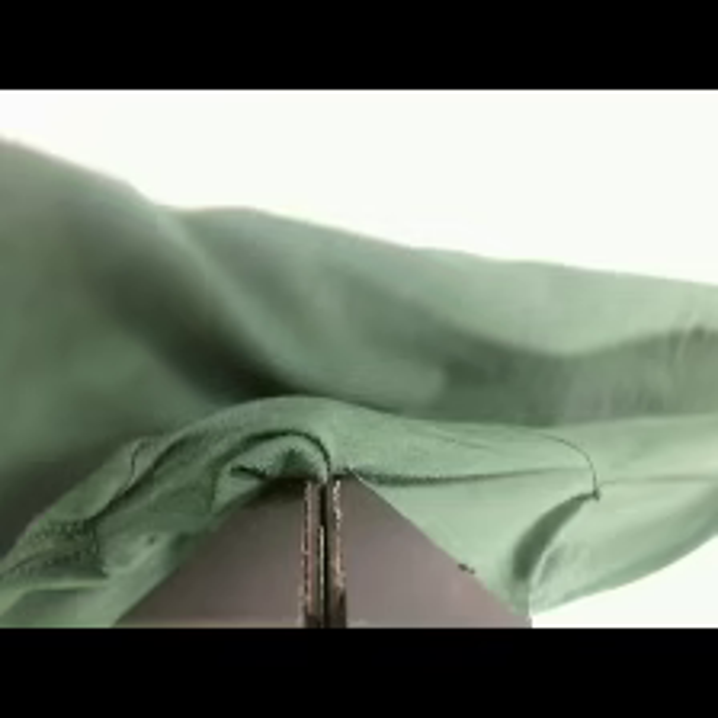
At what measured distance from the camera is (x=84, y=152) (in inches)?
6.66

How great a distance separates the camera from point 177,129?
18.0 centimetres

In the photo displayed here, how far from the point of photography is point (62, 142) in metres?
0.166

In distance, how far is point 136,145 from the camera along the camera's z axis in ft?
0.576

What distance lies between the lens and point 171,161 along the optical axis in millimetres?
182

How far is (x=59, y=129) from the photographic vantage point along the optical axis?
165mm

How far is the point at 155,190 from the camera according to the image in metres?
0.180
